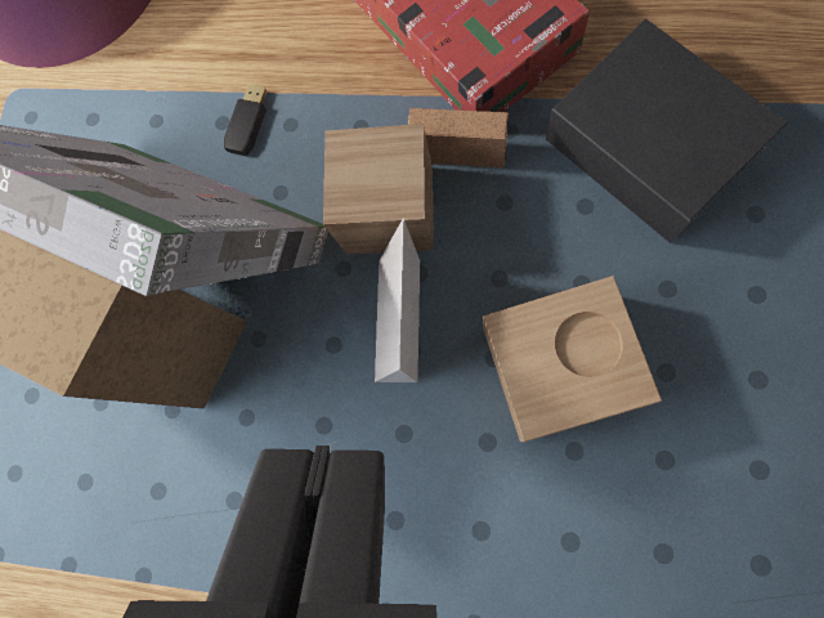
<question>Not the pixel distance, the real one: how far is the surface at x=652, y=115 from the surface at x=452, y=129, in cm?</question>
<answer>Around 10.5cm</answer>
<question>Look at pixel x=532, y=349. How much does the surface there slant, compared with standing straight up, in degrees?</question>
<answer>Around 90 deg</answer>
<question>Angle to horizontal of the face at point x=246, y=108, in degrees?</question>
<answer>Around 1 deg</answer>
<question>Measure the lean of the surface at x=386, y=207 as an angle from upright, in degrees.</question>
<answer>Around 90 deg</answer>
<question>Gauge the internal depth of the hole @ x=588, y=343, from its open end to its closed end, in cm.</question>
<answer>Around 0.4cm</answer>
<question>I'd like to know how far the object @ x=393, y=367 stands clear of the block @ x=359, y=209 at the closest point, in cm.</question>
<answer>Around 0.5cm</answer>
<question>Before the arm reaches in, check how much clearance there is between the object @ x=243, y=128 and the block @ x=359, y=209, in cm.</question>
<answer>Around 6.4cm</answer>
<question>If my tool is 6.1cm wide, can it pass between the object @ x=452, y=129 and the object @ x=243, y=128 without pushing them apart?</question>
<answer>Yes</answer>
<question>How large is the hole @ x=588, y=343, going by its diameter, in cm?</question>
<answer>Around 3.3cm</answer>
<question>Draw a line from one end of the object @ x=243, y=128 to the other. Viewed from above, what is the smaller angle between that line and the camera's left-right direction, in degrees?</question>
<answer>Around 75 deg</answer>
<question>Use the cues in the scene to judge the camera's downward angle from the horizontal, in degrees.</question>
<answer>Around 76 deg</answer>
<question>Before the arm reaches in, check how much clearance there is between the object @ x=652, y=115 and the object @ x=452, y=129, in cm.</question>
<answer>Around 2.3cm</answer>
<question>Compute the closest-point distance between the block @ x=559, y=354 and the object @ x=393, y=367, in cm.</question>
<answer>Around 3.7cm</answer>
